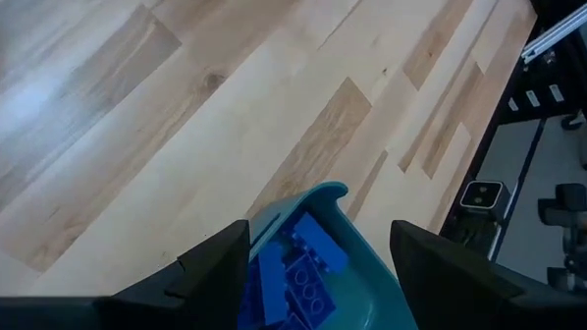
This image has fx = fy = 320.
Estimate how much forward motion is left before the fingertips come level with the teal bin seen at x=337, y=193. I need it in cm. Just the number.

12.4

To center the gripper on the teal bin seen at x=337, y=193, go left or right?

right

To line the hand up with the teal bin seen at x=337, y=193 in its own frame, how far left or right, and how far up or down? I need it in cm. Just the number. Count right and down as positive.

2.7, 3.6

